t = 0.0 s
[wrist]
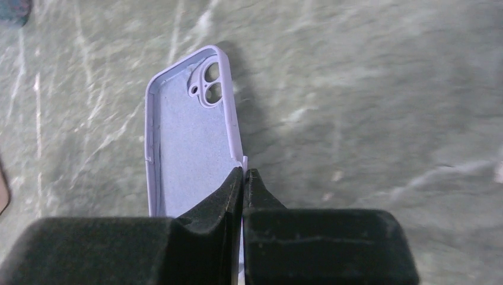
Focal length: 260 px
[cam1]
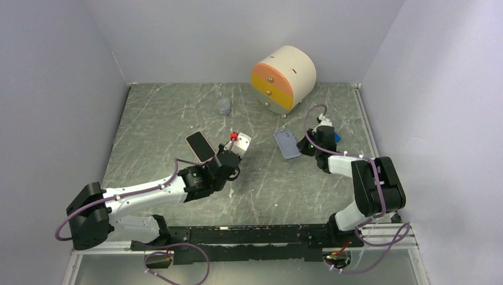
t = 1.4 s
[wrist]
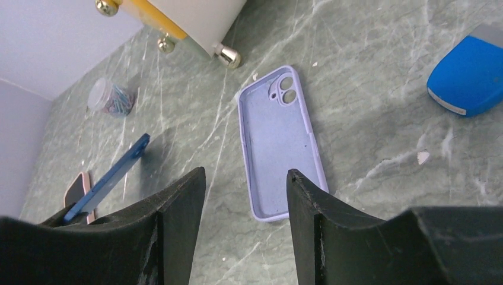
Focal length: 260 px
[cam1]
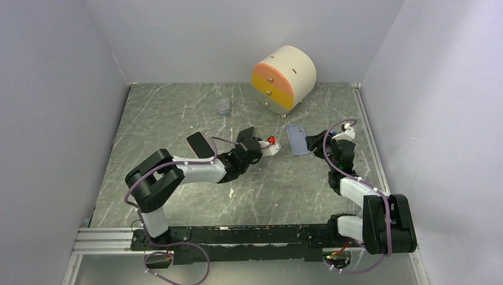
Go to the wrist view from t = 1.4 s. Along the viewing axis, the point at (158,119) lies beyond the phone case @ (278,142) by 0.15 m.
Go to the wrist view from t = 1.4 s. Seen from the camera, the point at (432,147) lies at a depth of 0.18 m.
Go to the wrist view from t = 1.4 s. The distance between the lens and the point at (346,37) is 0.25 m.
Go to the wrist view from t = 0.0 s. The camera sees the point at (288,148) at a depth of 0.17 m.
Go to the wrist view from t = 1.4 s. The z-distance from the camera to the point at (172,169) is 0.35 m.
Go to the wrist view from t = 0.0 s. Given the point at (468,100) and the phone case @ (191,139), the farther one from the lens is the phone case @ (191,139).
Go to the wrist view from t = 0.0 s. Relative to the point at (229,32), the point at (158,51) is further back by 0.03 m.
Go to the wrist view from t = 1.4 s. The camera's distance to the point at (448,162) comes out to 0.18 m.
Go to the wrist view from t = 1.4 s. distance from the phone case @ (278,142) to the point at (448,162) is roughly 0.14 m
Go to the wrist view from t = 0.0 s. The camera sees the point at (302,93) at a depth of 0.16 m.
